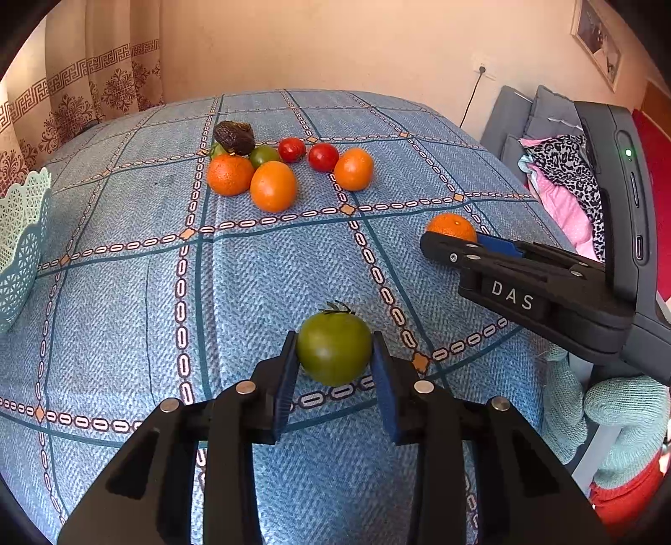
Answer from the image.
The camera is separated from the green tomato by 10.2 centimetres.
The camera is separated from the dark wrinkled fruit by 17.9 centimetres.
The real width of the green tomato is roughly 3.4 centimetres.
